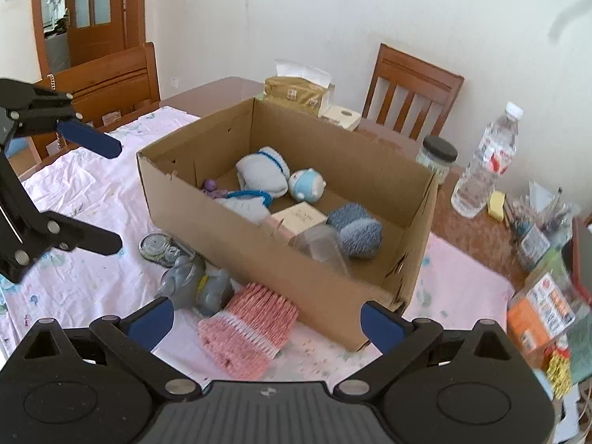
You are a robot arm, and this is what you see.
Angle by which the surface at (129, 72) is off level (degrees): 77
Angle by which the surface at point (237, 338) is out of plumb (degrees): 82
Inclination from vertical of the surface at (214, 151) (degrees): 1
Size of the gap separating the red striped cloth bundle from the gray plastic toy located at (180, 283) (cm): 2.3
